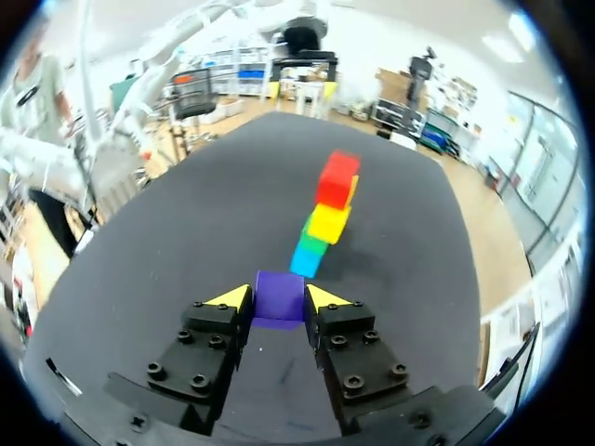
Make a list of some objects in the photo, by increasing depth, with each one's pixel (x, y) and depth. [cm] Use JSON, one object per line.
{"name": "red block", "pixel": [335, 181], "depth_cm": 17.1}
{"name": "yellow block", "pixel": [327, 224], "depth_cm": 18.4}
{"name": "green block", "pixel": [312, 244], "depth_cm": 20.7}
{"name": "blue block", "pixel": [304, 262], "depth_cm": 22.0}
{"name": "yellow block", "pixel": [273, 86], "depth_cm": 30.9}
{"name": "black chair", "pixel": [192, 95], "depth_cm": 167.3}
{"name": "cardboard box", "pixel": [394, 85], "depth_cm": 260.3}
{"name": "white storage shelf", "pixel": [226, 63], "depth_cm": 356.1}

